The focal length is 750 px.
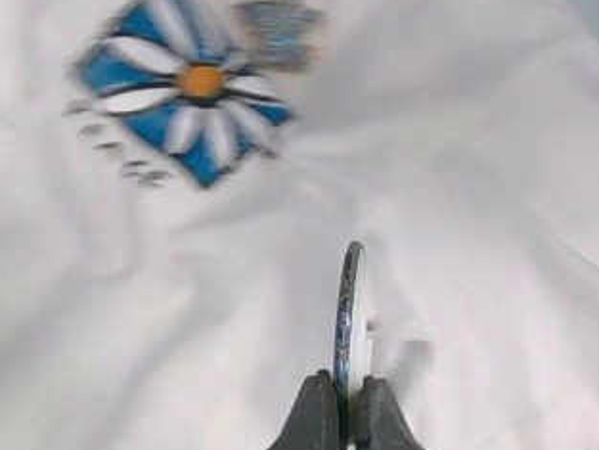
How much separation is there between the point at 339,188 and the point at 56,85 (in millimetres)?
123

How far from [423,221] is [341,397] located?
0.232 metres

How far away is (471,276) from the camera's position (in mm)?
352

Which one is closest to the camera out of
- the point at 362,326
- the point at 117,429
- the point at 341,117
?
the point at 362,326

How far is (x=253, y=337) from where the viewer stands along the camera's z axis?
31.7 cm

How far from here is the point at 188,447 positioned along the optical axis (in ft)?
0.997

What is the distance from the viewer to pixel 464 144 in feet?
1.174

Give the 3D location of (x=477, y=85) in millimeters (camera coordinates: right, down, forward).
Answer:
(86, -67, 363)

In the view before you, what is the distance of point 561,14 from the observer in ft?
1.243

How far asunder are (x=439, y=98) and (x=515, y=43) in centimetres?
5.2

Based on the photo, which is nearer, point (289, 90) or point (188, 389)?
point (188, 389)

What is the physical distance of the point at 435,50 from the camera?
35.9cm

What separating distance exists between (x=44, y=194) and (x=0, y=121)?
3.2 cm

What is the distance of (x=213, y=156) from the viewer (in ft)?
1.063

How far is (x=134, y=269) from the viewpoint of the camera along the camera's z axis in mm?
309

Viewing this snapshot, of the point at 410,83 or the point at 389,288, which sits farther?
the point at 410,83

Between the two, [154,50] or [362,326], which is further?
[154,50]

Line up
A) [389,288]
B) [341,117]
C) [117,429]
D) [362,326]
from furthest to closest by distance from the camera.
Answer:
[341,117] → [389,288] → [117,429] → [362,326]

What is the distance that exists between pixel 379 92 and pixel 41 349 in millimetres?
183

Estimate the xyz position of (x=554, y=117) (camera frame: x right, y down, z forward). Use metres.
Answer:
(0.128, -0.054, 0.372)

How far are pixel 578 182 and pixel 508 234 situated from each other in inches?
1.94

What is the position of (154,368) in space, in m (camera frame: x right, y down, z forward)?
(-0.059, 0.059, 0.305)

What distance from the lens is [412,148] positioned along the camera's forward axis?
0.350 meters
